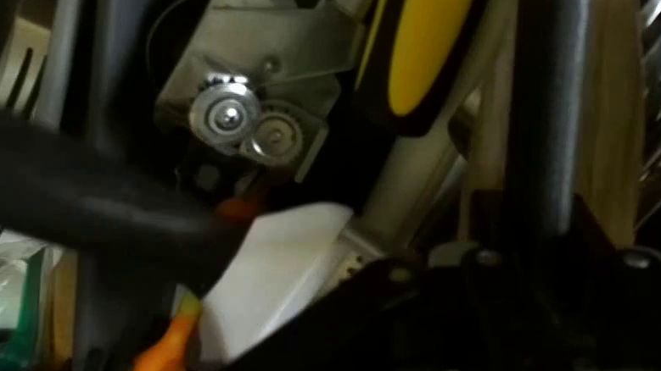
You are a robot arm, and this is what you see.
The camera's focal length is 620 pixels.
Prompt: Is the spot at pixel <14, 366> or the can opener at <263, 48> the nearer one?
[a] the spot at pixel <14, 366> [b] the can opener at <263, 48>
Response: b

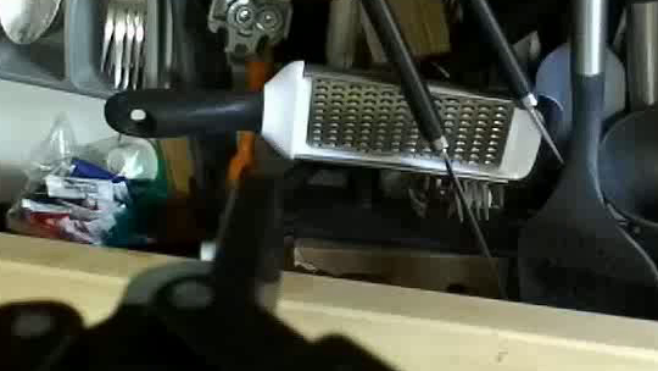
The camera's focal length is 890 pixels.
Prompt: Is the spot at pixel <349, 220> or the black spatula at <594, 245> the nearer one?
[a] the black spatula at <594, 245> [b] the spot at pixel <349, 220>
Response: a

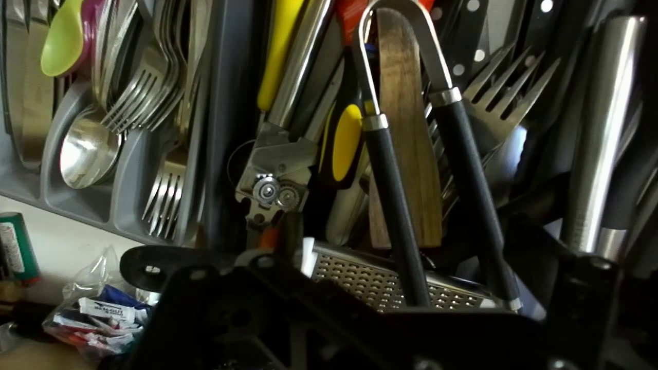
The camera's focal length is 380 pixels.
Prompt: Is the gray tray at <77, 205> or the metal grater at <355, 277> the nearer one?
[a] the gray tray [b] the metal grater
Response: b

